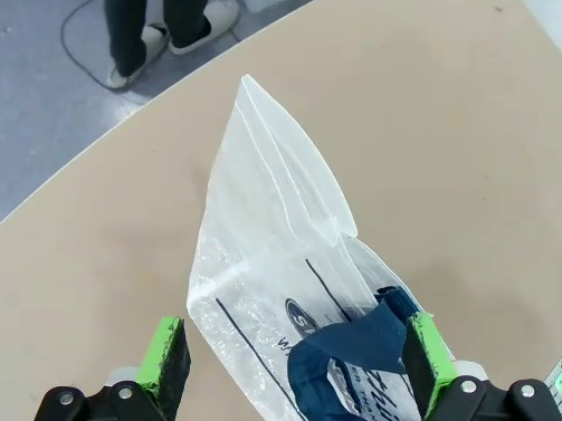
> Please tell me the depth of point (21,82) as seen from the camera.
1.23 m.
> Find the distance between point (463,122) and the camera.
0.46 m.
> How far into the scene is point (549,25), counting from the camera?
1.04 m.
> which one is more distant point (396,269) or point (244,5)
Point (244,5).
